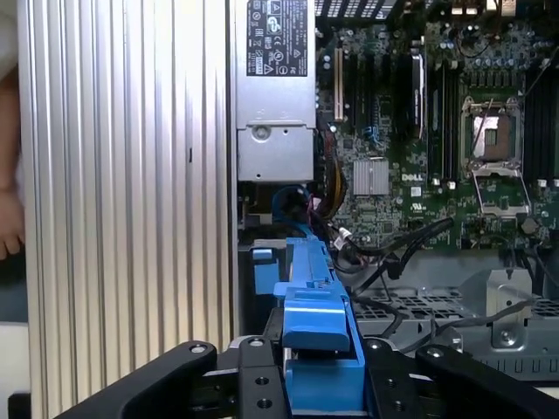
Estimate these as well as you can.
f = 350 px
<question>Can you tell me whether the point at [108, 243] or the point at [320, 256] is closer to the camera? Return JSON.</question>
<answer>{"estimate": "point at [320, 256]"}</answer>
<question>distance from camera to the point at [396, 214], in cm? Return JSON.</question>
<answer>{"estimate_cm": 43.5}</answer>
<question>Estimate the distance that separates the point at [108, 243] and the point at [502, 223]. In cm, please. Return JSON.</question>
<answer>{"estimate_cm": 50.9}</answer>
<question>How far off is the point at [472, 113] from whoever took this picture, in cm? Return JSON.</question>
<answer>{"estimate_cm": 42.4}</answer>
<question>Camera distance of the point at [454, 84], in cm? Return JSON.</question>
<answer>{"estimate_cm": 41.9}</answer>
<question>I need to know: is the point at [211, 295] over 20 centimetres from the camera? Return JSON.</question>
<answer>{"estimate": true}</answer>
